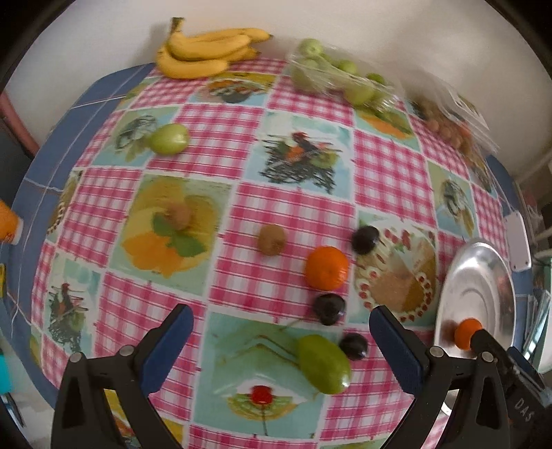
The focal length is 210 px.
- For the surface at (299,317) and the surface at (145,171), whose distance to the camera is larger?
- Probably the surface at (145,171).
- What's nearer the camera in this picture, the surface at (345,66) or the surface at (330,403)?
- Pretty sure it's the surface at (330,403).
- What's the camera-distance offset of the surface at (114,182) beyond the surface at (151,299)? Roughly is fine.
- It's 3 cm farther away.
- Guess how far the surface at (210,154) is from the lens. Roughly is fine.
- Looks like 22 cm.
- How much is the distance from the surface at (330,403) to the surface at (145,171)? Roughly is fine.
- approx 31 cm
- how far between the surface at (299,317) and the surface at (151,299)
Roughly is fine.
- Close to 14 cm.
